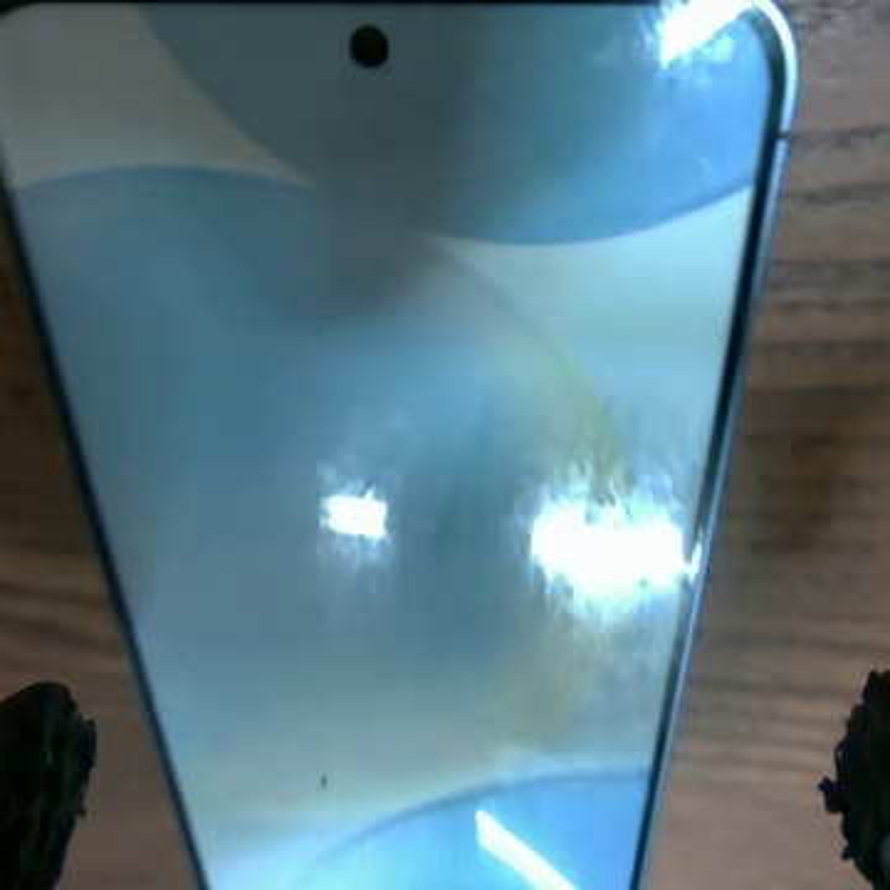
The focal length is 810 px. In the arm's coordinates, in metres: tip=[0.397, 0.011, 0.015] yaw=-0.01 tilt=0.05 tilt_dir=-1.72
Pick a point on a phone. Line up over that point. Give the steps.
Phone: pixel (389, 218)
Where the gripper would land: (470, 644)
Offset right in the image ≈ -0.009 m
Offset up in the image ≈ 0.057 m
Image right, in the arm's axes = (cos(yaw), sin(yaw)) = (cos(-0.01), sin(-0.01)) = (1.000, -0.010)
Image up, in the arm's axes = (-sin(yaw), cos(yaw)) = (0.010, 1.000)
Move = offset right * image right + offset up * image up = -0.009 * (1.000, -0.010) + 0.057 * (0.010, 1.000) = (-0.008, 0.057) m
Goal = tip + move = (0.397, 0.011) + (-0.008, 0.057) = (0.389, 0.068) m
Length of the move = sqrt((-0.008)^2 + 0.057^2) = 0.058 m
Already lined up (within 0.02 m)? 0.058 >= 0.02, so no
